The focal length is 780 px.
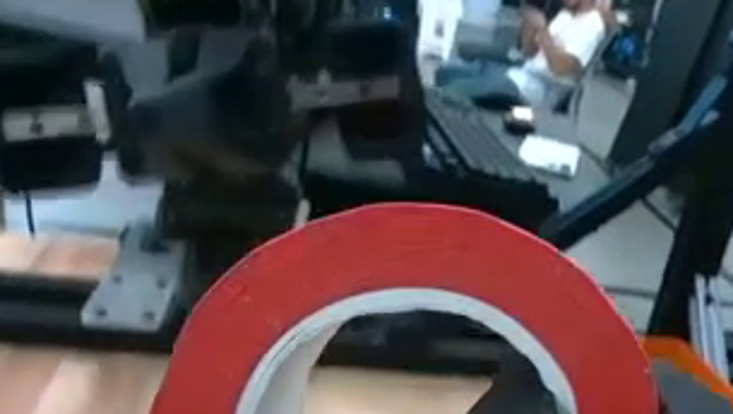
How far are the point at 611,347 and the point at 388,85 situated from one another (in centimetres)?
28.0

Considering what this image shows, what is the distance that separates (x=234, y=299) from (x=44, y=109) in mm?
295

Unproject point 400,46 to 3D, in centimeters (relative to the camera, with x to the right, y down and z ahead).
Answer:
(1.6, -7.1, 35.5)

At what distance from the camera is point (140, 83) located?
13.50 inches

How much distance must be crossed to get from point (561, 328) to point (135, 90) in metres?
0.281

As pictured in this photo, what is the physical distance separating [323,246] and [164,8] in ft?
0.971

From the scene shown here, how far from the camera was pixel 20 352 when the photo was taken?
559mm

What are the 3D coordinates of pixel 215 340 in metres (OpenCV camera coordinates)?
(-0.018, 0.017, 0.103)

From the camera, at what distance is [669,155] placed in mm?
591

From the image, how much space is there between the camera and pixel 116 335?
571 mm

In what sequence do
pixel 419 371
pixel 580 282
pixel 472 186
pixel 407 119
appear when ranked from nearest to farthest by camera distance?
pixel 580 282
pixel 407 119
pixel 419 371
pixel 472 186

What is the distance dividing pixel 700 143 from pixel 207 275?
37.9cm

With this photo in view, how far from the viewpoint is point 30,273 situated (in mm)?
627

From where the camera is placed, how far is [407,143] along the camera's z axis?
1.210ft

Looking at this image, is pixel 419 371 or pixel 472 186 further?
pixel 472 186

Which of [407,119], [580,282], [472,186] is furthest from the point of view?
[472,186]

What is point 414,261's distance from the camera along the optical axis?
9.8cm

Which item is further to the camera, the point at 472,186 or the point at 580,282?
the point at 472,186

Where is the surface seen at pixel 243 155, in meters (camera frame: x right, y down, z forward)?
(-0.049, -0.021, 0.348)

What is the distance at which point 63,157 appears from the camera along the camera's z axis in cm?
37.3

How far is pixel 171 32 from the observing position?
0.368 meters

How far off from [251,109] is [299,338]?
25.1 cm
